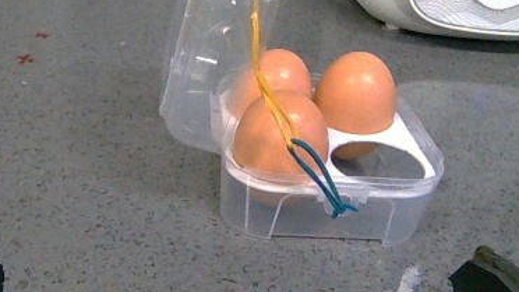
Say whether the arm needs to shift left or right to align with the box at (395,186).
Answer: Right
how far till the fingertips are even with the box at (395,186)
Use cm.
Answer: 11.9 cm
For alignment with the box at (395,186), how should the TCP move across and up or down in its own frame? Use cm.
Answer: 8.3 cm to the right and 6.2 cm down
